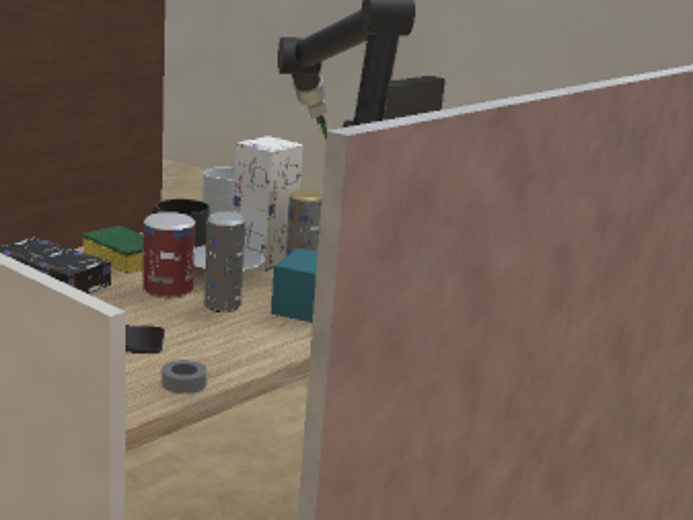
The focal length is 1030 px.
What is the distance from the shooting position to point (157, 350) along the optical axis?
1.289 metres

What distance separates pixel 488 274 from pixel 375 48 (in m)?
0.760

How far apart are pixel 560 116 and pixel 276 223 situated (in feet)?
2.172

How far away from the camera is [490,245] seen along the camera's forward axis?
0.994 metres

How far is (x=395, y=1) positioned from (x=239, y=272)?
1.696 ft

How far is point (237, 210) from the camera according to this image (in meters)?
1.621

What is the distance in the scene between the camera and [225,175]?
1790 millimetres

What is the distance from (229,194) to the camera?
1.724 m

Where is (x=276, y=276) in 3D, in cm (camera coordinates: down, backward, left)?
(2.3, -142.9, 9.7)

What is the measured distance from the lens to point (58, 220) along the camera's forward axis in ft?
9.265

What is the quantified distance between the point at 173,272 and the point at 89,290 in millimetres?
128

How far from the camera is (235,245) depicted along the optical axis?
55.49 inches

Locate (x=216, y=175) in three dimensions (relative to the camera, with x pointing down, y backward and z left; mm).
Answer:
(-147, -1784, 224)

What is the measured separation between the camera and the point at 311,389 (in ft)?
2.824

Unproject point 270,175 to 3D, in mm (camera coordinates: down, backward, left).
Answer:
(-128, -1564, 115)

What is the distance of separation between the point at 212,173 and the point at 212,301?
404mm

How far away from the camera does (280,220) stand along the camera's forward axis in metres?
1.613
